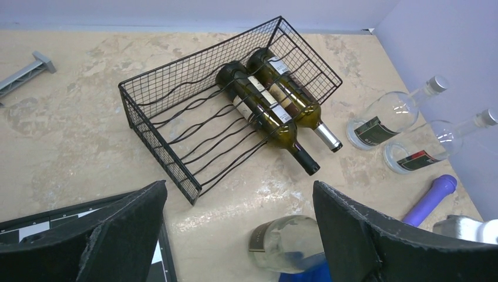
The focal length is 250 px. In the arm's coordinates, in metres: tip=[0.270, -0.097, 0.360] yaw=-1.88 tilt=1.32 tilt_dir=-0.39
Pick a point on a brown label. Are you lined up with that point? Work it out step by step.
Brown label: at (256, 241)
Spot straight below the gripper: (188, 241)
Error right in the image ≈ 0.105 m
Error up in the image ≈ -0.002 m
Image right, in the arm's axes = (cos(yaw), sin(yaw)) = (cos(-1.88), sin(-1.88)) = (-0.304, -0.953)
Image up, in the arm's axes = (-sin(yaw), cos(yaw)) = (0.953, -0.304)
Move = error right × image right + error up × image up = 0.105 × (-0.304, -0.953) + (-0.002) × (0.953, -0.304) = (-0.034, -0.099) m
New position = tip + move = (0.270, -0.097) + (-0.034, -0.099) = (0.236, -0.196) m
Distance to move = √((-0.034)² + (-0.099)²) = 0.105 m
Lined up (within 0.02 m)? 0.105 ≥ 0.02, so no
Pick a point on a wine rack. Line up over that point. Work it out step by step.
Wine rack: at (199, 145)
Spot straight below the gripper: (188, 241)
Error right in the image ≈ 0.001 m
Error up in the image ≈ 0.181 m
Image right, in the arm's axes = (cos(yaw), sin(yaw)) = (cos(-1.88), sin(-1.88)) = (-0.304, -0.953)
Image up, in the arm's axes = (-sin(yaw), cos(yaw)) = (0.953, -0.304)
Move = error right × image right + error up × image up = 0.001 × (-0.304, -0.953) + 0.181 × (0.953, -0.304) = (0.172, -0.056) m
New position = tip + move = (0.270, -0.097) + (0.172, -0.056) = (0.442, -0.153) m
Distance to move = √(0.172² + (-0.056)²) = 0.181 m
Lined up before moving (within 0.02 m)? 0.181 ≥ 0.02, so no
